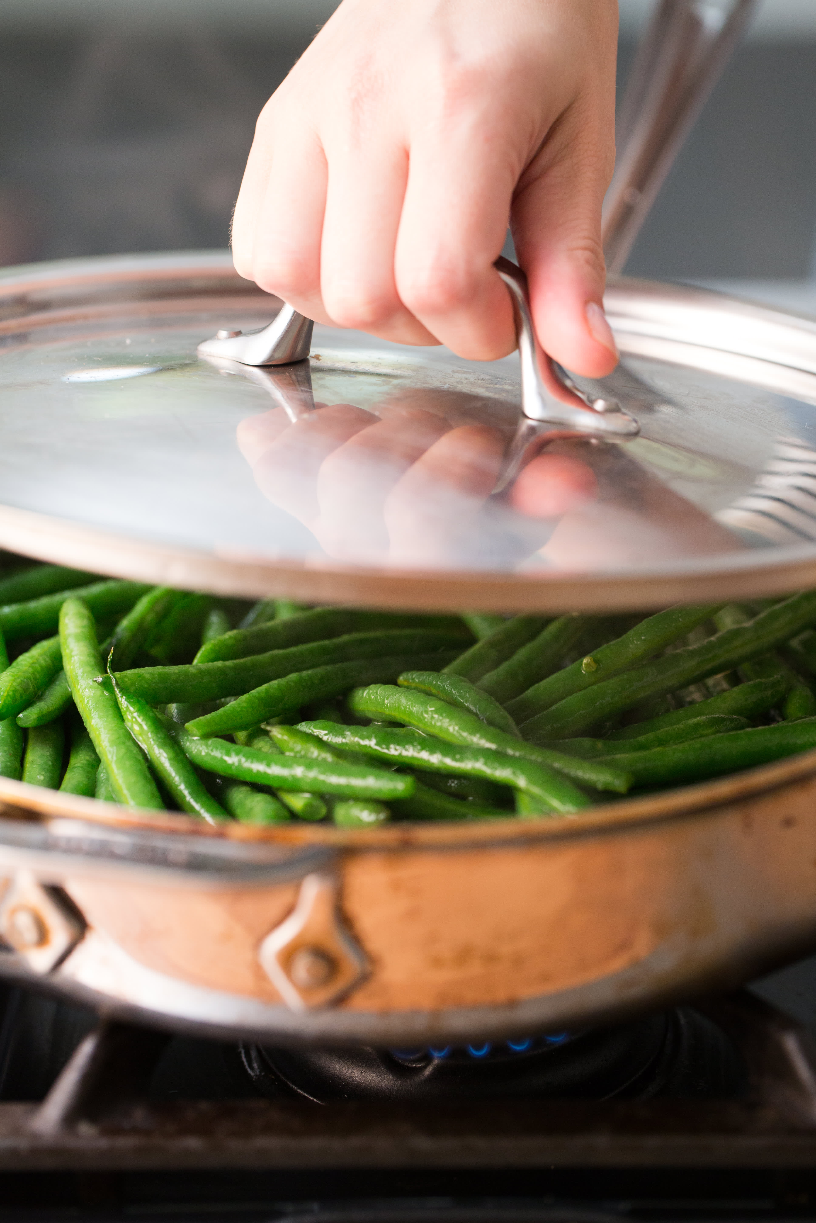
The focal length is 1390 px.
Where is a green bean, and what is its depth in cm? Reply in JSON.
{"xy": [271, 665], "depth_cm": 38.0}
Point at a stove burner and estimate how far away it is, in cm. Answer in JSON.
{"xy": [515, 1067], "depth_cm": 34.7}
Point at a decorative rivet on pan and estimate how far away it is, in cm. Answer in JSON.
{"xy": [313, 948], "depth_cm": 27.6}
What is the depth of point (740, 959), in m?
0.30
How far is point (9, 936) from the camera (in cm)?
28.9
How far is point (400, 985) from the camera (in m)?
0.28
